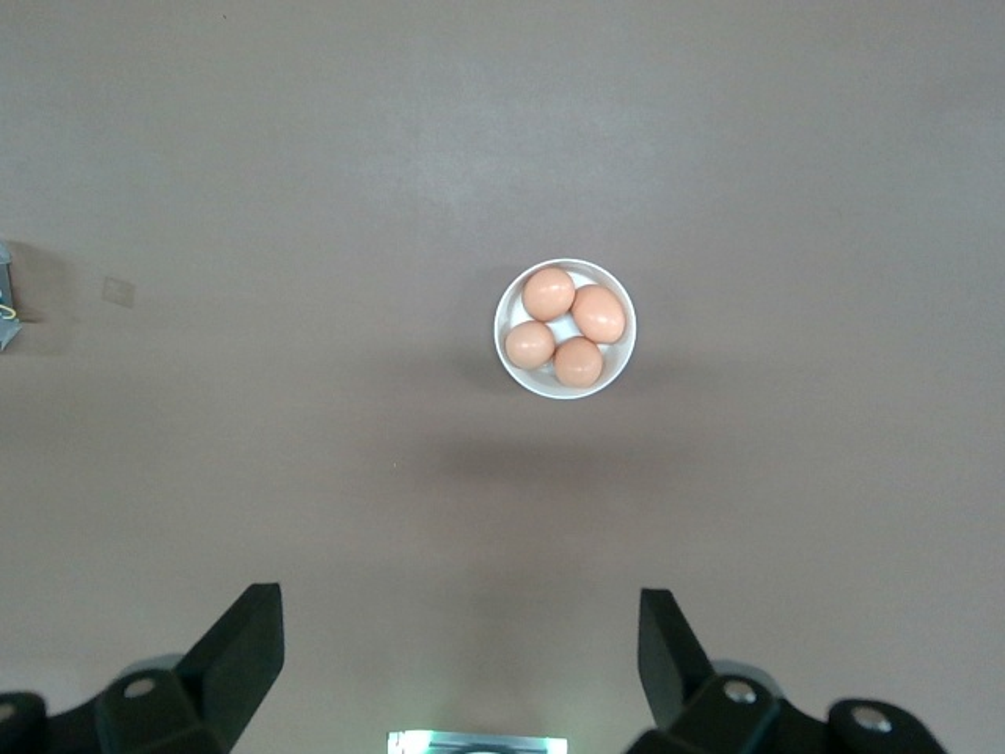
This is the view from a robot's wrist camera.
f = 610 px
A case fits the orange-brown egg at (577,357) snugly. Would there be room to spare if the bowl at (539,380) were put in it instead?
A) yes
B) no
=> B) no
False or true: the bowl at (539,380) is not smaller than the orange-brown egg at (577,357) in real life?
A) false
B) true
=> B) true
